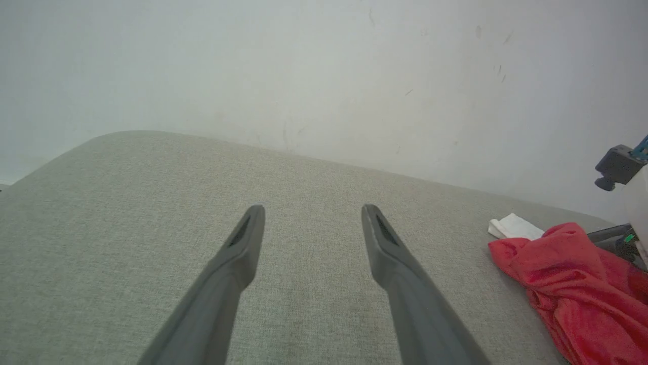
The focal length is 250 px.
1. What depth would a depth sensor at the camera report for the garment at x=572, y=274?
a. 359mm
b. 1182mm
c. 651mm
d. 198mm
d
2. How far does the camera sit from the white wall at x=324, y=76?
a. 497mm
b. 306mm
a
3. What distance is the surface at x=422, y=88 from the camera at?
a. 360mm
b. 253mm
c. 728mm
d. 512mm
d
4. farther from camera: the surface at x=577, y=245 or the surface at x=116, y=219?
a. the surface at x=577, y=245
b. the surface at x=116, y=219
b
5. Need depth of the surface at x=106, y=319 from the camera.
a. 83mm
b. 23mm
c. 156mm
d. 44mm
c
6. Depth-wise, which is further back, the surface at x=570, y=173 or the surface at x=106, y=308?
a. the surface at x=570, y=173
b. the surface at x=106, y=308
a
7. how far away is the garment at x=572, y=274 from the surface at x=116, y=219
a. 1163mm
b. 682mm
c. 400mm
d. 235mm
c
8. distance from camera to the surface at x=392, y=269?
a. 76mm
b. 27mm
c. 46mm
a
